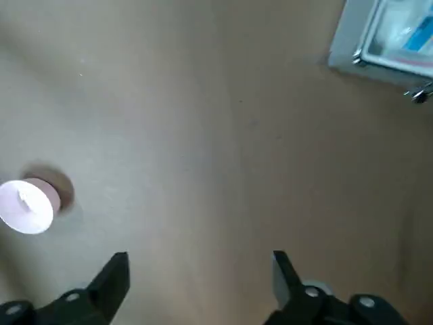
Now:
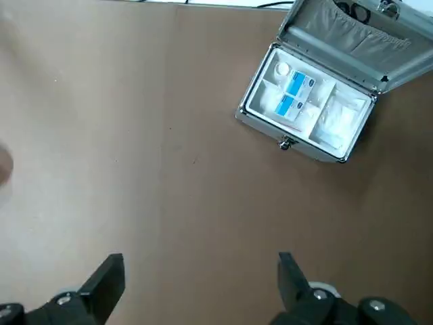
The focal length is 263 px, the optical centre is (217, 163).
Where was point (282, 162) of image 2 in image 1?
[398, 111]
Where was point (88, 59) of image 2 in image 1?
[111, 33]
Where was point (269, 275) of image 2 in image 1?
[387, 246]
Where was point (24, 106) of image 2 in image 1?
[57, 117]
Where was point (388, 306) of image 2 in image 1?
on the gripper
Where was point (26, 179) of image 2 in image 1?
[90, 198]
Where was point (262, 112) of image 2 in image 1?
[381, 51]
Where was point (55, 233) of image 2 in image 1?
[139, 245]
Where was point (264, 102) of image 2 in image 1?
[382, 35]
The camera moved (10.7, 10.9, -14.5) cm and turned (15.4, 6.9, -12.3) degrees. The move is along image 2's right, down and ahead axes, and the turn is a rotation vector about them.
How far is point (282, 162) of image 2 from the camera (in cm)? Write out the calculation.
In image 1: (398, 111)
Lens distortion: small
Corrected for the turn = (398, 111) rotated by (-15.4, -6.9, 12.3) degrees = (354, 217)
Shift in x = 354 - 282 = 72 px
Pixels from centre = 354 - 217 = 137 px
Depth = (focal length · move right - pixels from centre · move ahead) / shift = (263 · 10.7 - 137 · (-14.5)) / 72 = (2814.1 - (-1986.5)) / 72 = 4800.6 / 72 = 66.7 cm
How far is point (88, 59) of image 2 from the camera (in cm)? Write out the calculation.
In image 1: (111, 33)
Lens distortion: small
Corrected for the turn = (111, 33) rotated by (-15.4, -6.9, 12.3) degrees = (107, 87)
Shift in y = 87 - 59 = 28 px
Pixels from centre = 87 - 163 = -76 px
Depth = (focal length · move down - pixels from centre · move ahead) / shift = (263 · 10.9 - (-76) · (-14.5)) / 28 = (2866.7 - 1102) / 28 = 1764.7 / 28 = 63.0 cm
